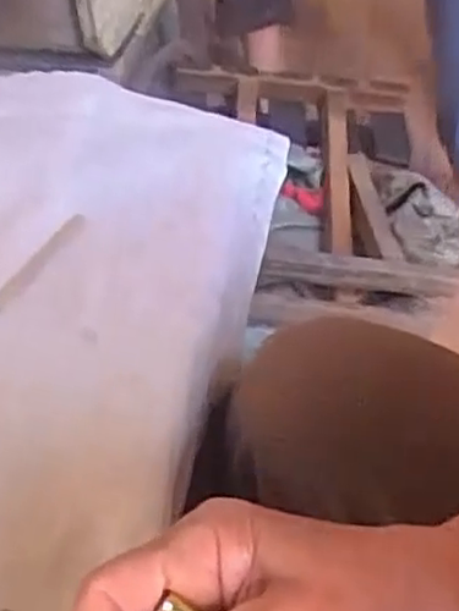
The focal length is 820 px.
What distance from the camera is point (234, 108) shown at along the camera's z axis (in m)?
1.09

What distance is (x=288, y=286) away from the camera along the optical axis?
2.799 ft

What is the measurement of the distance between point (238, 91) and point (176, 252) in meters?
0.62

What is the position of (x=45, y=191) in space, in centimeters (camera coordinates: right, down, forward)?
(-12.0, -7.4, 53.4)

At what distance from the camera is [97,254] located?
0.49 m

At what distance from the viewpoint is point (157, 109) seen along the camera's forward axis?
60.1 centimetres

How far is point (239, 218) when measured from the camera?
53.5 cm

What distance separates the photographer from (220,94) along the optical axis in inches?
42.31

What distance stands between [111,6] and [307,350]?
0.62 m

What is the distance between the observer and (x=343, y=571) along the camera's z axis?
23.2 centimetres

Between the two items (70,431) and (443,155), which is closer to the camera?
(70,431)

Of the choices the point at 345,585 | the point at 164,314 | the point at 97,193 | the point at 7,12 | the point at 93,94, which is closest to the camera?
the point at 345,585

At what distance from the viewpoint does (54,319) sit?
1.495 feet

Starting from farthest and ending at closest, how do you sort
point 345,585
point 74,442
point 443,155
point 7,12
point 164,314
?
point 443,155 > point 7,12 > point 164,314 > point 74,442 > point 345,585

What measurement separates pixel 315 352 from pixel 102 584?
196 mm

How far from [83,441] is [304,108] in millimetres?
771

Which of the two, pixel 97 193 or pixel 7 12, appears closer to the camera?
pixel 97 193

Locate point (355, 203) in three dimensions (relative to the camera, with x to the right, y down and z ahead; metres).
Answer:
(0.141, -0.114, 0.961)

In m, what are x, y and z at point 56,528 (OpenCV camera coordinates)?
(-0.078, 0.101, 0.359)

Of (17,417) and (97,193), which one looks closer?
(17,417)

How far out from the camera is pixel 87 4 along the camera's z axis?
33.18 inches

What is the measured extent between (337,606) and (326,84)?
911 millimetres

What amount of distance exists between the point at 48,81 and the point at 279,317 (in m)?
0.35
